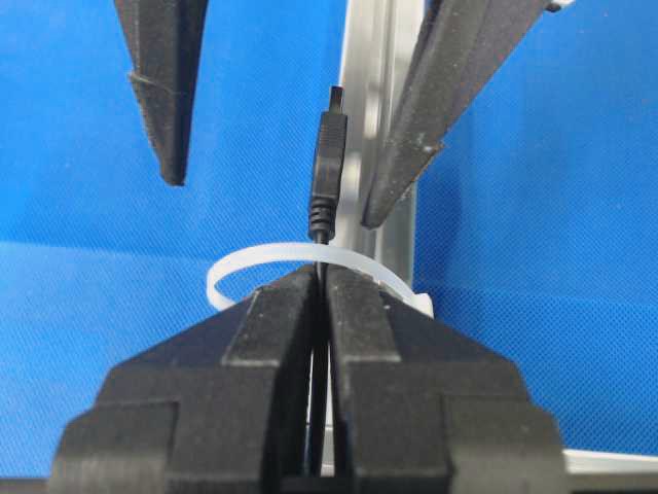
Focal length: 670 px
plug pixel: column 327, row 166
